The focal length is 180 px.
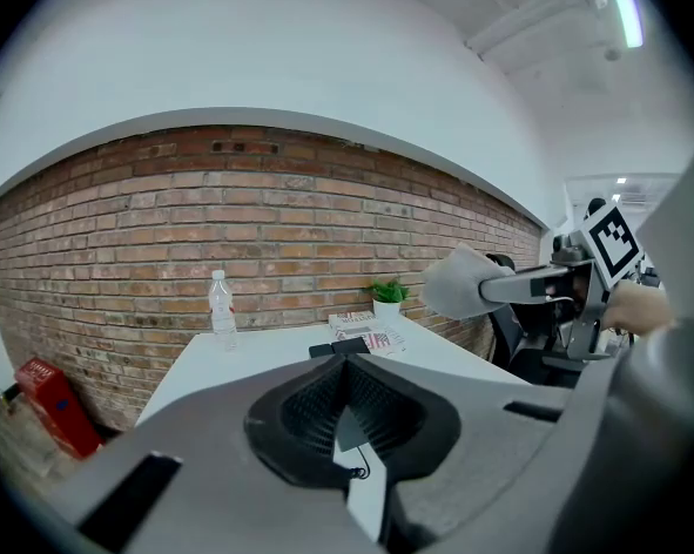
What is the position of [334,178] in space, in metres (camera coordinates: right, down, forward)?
(-0.046, -0.354, 0.585)

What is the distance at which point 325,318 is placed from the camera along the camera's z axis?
26.04 inches

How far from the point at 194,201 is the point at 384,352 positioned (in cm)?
73.9

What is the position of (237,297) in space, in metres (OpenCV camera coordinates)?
(-0.361, 0.071, 0.530)

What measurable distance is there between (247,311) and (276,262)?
19.8cm

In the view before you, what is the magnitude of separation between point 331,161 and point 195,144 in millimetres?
483

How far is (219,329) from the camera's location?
1.327ft

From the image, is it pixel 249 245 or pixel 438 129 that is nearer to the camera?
pixel 249 245

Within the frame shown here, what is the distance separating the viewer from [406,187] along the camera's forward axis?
704mm

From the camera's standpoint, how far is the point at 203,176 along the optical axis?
42.2 centimetres

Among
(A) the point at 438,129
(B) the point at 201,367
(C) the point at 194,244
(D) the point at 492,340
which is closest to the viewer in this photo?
(B) the point at 201,367

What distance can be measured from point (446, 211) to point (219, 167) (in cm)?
101.0

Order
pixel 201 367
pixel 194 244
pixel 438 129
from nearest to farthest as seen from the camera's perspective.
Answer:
1. pixel 201 367
2. pixel 194 244
3. pixel 438 129

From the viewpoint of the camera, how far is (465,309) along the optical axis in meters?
0.21

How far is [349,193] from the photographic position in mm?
615

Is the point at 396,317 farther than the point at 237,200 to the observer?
Yes

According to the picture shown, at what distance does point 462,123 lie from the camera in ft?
2.01

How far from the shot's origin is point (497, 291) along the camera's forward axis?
17.2 centimetres

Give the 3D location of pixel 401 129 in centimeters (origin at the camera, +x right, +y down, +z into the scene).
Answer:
(19.4, -51.9, 49.9)

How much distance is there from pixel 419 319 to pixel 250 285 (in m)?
0.78

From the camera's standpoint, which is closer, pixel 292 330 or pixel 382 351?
pixel 382 351

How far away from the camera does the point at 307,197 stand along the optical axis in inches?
22.16

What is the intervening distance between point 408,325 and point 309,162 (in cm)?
70.1
